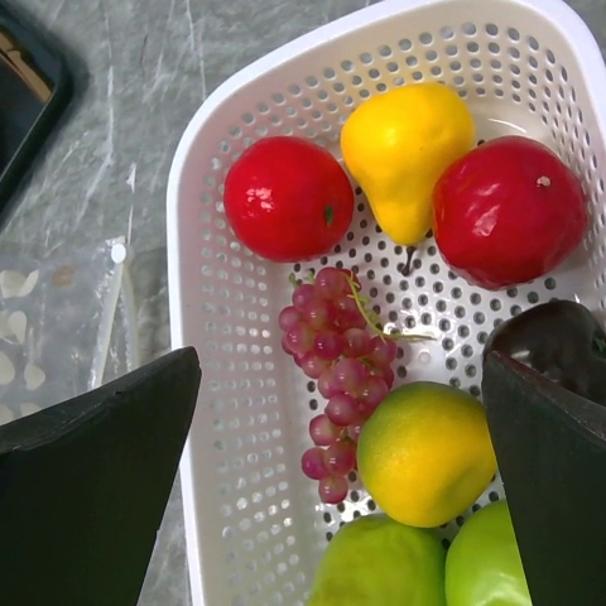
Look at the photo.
If the yellow citrus slid into the red apple, which way would the red apple get knocked from the camera's view, left or right?
A) left B) right
A
With image x growing to the right, if the target is the dark plum and the gripper is at the yellow fruit @ (405, 149), is the error (target x minus gripper x) negative or positive?
A) negative B) positive
B
Sweeping a ruler's edge top-to-bottom across the picture, which object does it meet first, the yellow citrus or the dark plum?
A) the yellow citrus B) the dark plum
B
If we want the red apple and the yellow fruit @ (405, 149) less likely to touch, which way should the red apple be nudged sideways in the picture, left or right?
A) right B) left
B
If you read the image row by row starting at the top edge, which of the yellow citrus or the yellow fruit @ (405, 149) comes up first?
A) the yellow citrus B) the yellow fruit
B
With pixel columns counted from the left edge, is the yellow citrus's column minus the centre column negative or positive?
A) positive B) negative
A
